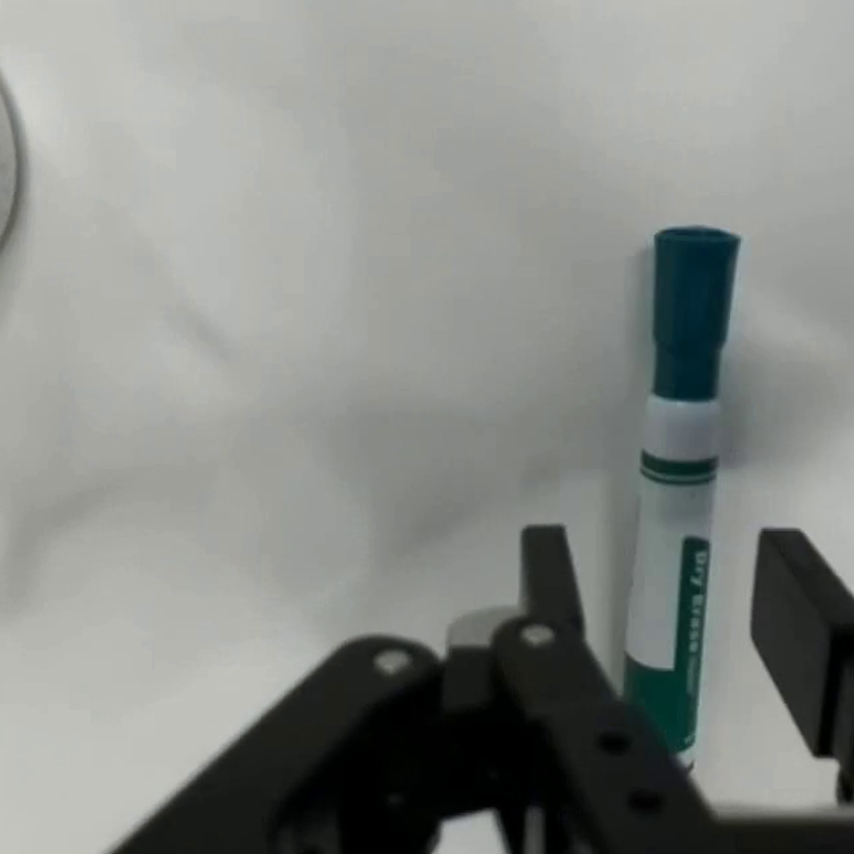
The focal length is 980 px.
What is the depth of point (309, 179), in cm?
23.4
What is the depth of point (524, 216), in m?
0.230
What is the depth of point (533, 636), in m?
0.126
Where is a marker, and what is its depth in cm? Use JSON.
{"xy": [696, 251], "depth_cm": 21.0}
